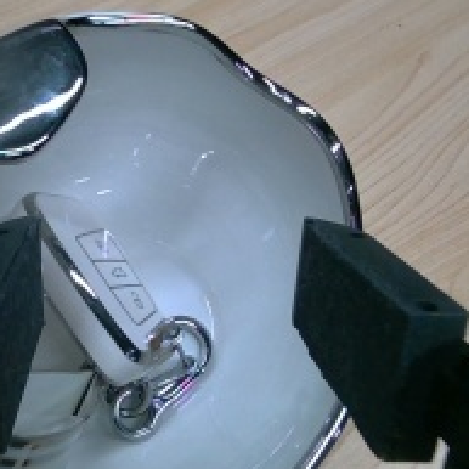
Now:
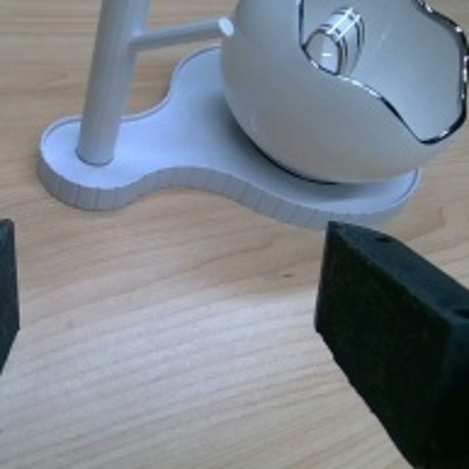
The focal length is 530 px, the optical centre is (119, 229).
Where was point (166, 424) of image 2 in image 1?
out of view
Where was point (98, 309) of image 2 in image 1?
out of view
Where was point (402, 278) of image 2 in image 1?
on the gripper
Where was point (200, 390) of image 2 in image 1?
out of view
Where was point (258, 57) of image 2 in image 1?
out of view
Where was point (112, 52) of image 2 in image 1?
out of view
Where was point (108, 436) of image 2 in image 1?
out of view
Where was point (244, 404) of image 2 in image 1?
out of view
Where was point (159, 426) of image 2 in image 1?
out of view
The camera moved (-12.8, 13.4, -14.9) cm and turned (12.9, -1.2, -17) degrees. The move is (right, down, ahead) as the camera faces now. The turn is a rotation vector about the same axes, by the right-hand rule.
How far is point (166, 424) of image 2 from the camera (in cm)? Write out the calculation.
In image 1: out of view, so can't triangulate
Depth ≈ 20.8 cm
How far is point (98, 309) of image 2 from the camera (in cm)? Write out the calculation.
In image 1: out of view, so can't triangulate
Depth ≈ 23.5 cm
